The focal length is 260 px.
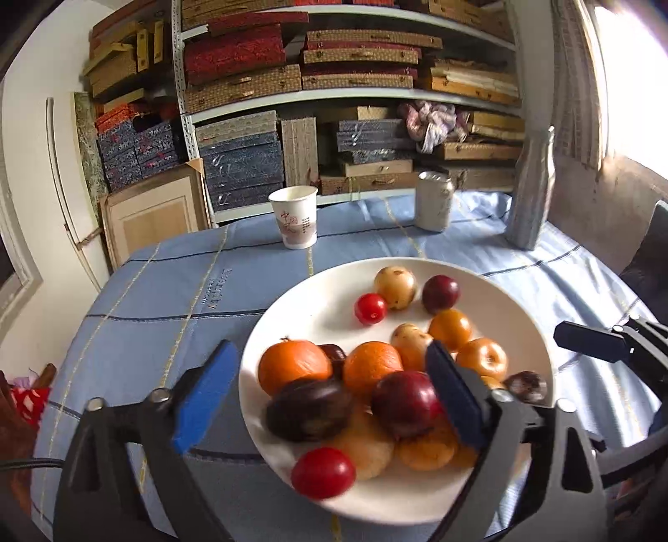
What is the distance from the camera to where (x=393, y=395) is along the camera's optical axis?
0.393 ft

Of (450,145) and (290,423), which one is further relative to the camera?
(450,145)

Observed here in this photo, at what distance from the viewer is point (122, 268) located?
1.269 feet

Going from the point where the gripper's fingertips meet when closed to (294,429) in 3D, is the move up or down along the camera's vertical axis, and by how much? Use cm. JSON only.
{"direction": "down", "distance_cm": 5.1}

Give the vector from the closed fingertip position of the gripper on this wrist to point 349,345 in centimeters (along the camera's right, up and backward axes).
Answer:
(1.7, -3.0, -9.6)

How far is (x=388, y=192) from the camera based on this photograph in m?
1.233

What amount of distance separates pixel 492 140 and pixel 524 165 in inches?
43.37

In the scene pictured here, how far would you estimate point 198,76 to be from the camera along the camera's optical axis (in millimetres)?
728

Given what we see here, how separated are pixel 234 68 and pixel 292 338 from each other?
110.8 centimetres

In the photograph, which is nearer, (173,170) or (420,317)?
(420,317)

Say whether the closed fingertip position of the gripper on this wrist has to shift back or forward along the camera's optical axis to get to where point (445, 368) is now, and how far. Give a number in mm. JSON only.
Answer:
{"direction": "back", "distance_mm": 41}

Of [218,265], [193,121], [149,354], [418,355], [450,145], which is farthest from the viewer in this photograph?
[450,145]

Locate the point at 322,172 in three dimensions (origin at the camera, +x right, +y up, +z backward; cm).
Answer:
(-3.8, 53.1, -125.6)

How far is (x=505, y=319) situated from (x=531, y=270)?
16.4 cm

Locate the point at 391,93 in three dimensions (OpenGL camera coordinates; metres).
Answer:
(0.292, 0.862, -0.970)

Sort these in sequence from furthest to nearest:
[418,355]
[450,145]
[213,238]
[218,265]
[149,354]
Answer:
[450,145] → [213,238] → [218,265] → [149,354] → [418,355]

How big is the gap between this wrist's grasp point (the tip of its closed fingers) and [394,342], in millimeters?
71

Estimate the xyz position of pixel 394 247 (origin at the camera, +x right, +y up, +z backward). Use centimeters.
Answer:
(9.6, 4.2, -37.4)

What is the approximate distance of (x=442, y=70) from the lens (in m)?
0.877

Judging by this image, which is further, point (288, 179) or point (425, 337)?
point (288, 179)

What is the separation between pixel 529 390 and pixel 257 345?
21.2 cm

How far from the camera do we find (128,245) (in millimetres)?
1008

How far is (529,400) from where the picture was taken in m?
0.120

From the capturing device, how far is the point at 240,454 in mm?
149

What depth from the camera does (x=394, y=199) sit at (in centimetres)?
49.7

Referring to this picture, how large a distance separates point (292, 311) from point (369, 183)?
1099mm

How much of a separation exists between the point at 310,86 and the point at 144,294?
41.86 inches
